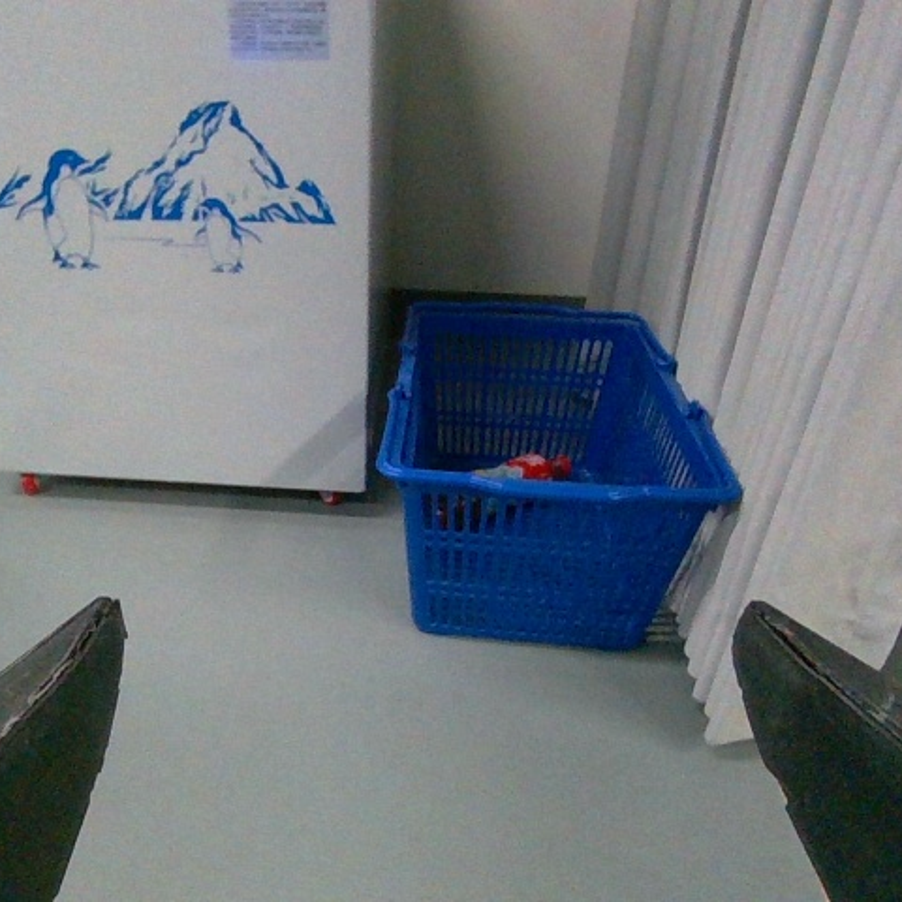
Let me know whether the blue basket exceeds 600 mm in width. Yes or no?
no

What is the distance between the camera and the blue basket, in millimetres? Number only.
784

